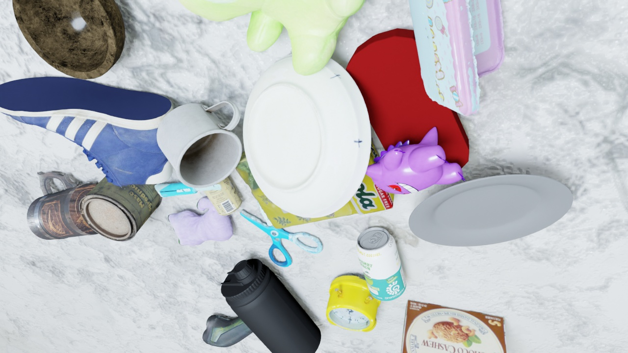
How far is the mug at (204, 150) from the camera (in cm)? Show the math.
Edge pixels: (199, 103), (199, 188)
True span across the view ~ 10.3 cm
Span in the image = 188 - 103 = 85 px
Focal length ~ 450 px
Depth = focal length * true span / span in the image = 450 * 10.3 / 85 = 54.5 cm
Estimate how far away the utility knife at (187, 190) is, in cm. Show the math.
Edge pixels: (156, 191), (220, 184)
True span across the view ~ 8.8 cm
Span in the image = sqrt((220 - 156)**2 + (191 - 184)**2) = 64 px
Depth = focal length * true span / span in the image = 450 * 8.8 / 64 = 61.9 cm
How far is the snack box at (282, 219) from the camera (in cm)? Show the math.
Edge pixels: (235, 168), (393, 196)
True span across the view ~ 20.5 cm
Span in the image = sqrt((393 - 235)**2 + (196 - 168)**2) = 160 px
Depth = focal length * true span / span in the image = 450 * 20.5 / 160 = 57.7 cm
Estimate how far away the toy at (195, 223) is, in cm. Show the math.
Edge pixels: (179, 240), (229, 216)
True span across the view ~ 8.5 cm
Span in the image = sqrt((229 - 179)**2 + (240 - 216)**2) = 55 px
Depth = focal length * true span / span in the image = 450 * 8.5 / 55 = 69.5 cm
